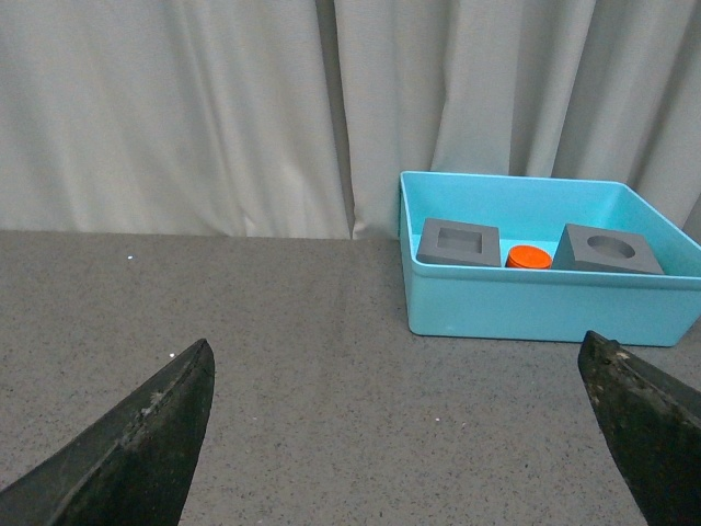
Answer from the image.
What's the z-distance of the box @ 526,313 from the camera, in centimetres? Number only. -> 46.0
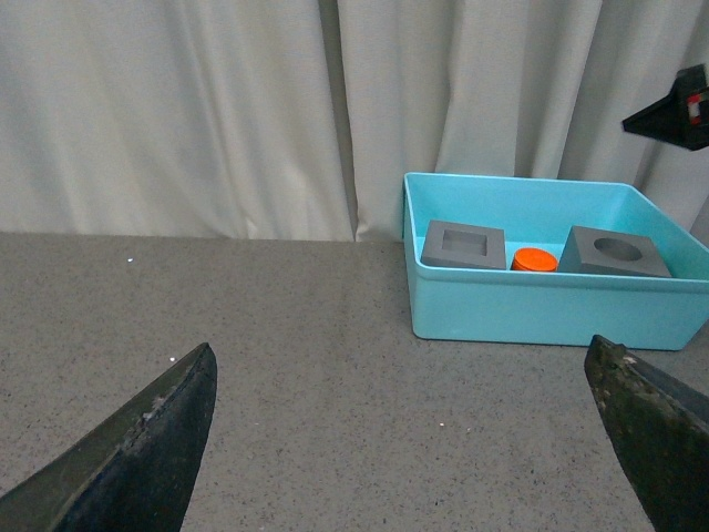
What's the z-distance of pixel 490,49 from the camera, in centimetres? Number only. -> 51.4
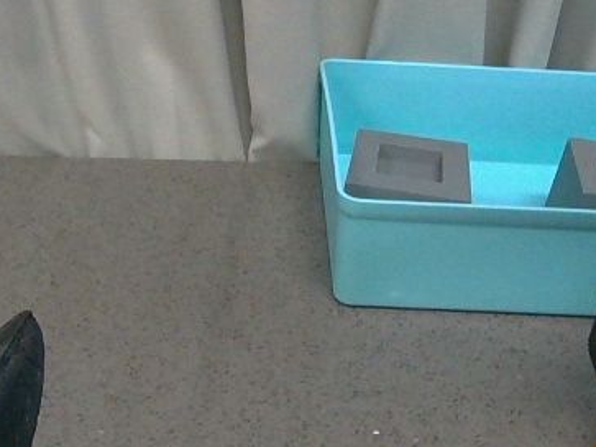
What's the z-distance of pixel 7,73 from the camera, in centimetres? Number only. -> 59.0
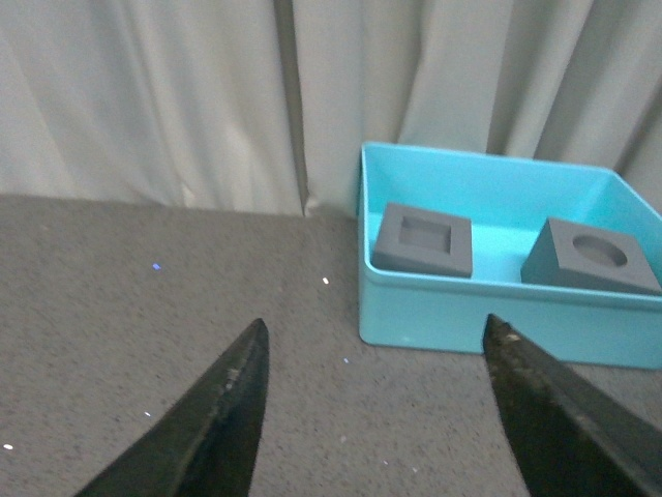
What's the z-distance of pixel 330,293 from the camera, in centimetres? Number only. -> 44.4
